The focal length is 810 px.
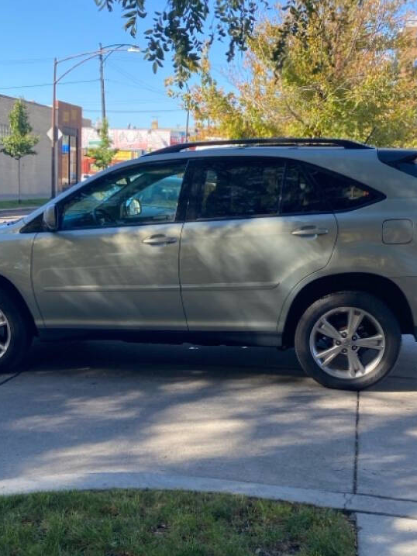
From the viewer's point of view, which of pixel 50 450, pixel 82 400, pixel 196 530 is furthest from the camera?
pixel 82 400

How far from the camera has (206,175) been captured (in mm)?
6438

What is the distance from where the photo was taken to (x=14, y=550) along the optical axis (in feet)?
11.1

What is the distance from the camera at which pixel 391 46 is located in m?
20.1

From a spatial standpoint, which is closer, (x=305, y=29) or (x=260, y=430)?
(x=260, y=430)

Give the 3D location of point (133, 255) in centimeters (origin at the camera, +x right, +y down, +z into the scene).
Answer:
(-59, -17, 640)

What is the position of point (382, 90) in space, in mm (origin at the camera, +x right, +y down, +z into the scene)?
(3711, -3982, 17879)

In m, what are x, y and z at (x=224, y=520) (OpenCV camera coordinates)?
(0.08, 1.14, 3.76)

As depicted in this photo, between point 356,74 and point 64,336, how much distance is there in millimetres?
14251

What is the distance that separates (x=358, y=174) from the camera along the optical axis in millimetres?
6212

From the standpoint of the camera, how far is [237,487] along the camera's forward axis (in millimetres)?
4232

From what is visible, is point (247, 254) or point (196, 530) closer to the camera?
point (196, 530)

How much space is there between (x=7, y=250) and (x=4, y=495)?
3.00 m

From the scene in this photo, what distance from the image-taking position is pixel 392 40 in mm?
20153

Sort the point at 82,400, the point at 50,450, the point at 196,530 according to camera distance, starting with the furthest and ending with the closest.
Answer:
the point at 82,400, the point at 50,450, the point at 196,530

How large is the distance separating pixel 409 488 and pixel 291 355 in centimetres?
334

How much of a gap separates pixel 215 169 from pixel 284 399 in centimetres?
187

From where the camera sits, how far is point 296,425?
17.9 feet

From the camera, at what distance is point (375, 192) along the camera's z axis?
6176 millimetres

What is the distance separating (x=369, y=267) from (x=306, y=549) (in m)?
2.99

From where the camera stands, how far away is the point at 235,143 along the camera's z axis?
673 cm

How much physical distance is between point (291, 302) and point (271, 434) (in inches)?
51.2
